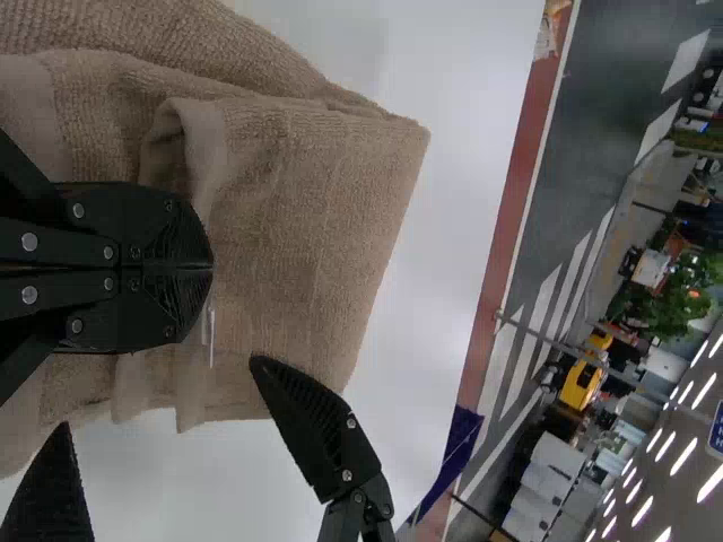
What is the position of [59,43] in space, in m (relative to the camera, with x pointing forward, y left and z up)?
(0.161, 0.110, 0.082)

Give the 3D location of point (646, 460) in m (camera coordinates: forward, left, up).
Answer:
(8.041, -5.238, -3.551)

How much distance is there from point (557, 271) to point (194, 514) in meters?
5.005

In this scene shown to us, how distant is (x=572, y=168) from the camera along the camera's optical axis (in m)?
3.681

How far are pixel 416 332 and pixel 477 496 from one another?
7.347 metres

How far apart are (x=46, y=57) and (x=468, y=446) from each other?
101.06 inches

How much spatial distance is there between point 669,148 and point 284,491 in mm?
8571

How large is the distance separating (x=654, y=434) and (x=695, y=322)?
8.675ft

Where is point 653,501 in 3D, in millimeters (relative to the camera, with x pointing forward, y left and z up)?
(6908, -4605, -3708)

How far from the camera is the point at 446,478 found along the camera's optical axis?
90.40 inches

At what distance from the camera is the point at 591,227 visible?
523.6 cm

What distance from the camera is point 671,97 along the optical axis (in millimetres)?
5911

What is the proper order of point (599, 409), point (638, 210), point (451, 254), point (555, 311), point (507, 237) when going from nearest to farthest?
point (451, 254) < point (507, 237) < point (555, 311) < point (638, 210) < point (599, 409)

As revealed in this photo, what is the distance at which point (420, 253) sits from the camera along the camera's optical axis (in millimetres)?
432

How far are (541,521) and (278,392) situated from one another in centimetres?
938.5

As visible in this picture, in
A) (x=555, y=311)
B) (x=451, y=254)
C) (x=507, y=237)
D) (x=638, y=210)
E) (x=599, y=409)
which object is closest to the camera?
(x=451, y=254)

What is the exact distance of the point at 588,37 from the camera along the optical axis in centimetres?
278.9

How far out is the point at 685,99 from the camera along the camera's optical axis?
6952mm

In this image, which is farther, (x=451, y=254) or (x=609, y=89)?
(x=609, y=89)

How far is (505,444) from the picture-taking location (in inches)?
271.14

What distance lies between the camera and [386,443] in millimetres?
575

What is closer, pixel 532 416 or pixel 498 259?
pixel 498 259
